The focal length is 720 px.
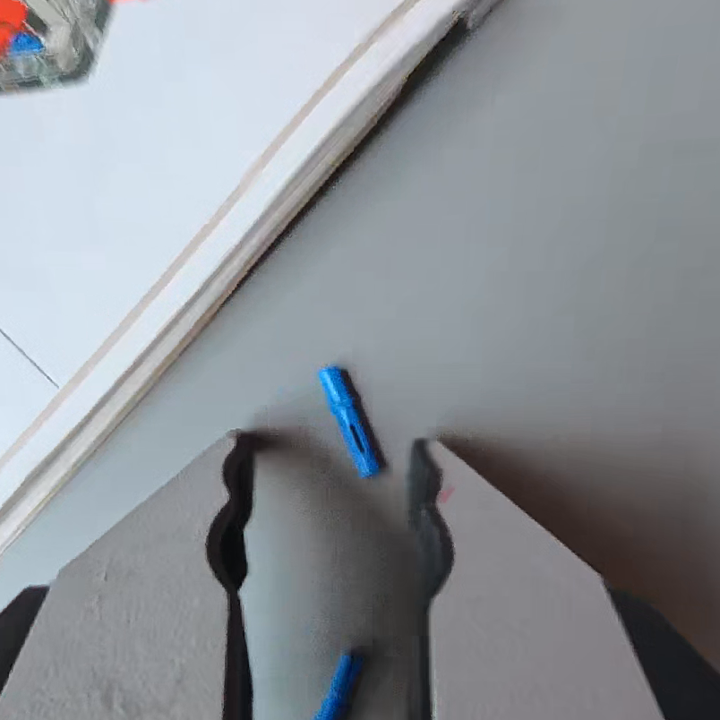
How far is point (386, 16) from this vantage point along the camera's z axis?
15.7 centimetres

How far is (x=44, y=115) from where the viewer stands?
160 millimetres

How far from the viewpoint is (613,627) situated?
0.084 meters

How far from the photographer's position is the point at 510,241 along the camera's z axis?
0.167 meters

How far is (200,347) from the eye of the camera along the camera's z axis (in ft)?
0.519

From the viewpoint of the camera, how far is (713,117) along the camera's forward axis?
0.175 metres

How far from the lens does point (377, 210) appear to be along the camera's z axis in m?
0.166

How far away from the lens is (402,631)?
14.7 cm

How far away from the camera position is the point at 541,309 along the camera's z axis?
16.4cm
